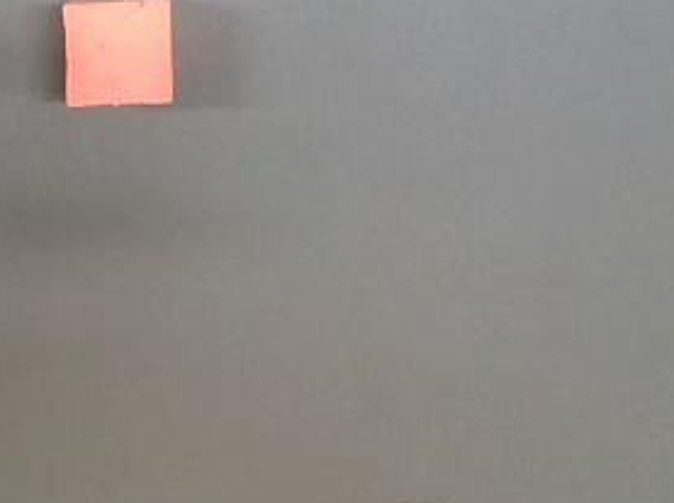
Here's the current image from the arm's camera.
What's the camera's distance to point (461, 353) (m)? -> 0.679 metres
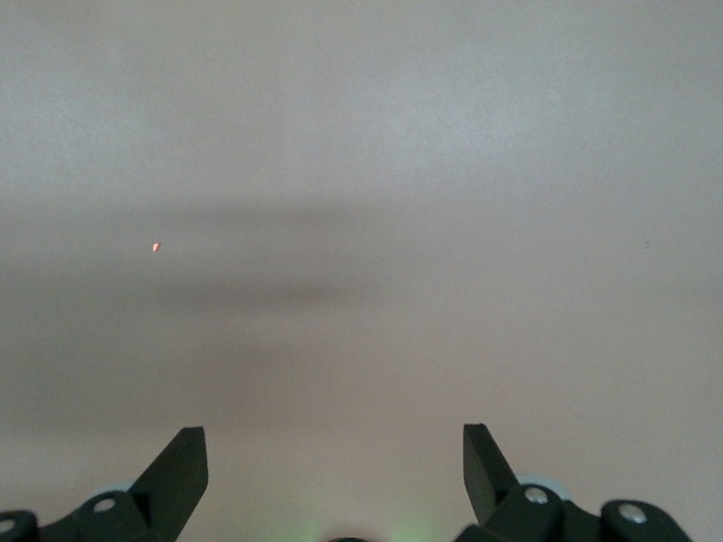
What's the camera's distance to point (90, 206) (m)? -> 0.584 metres
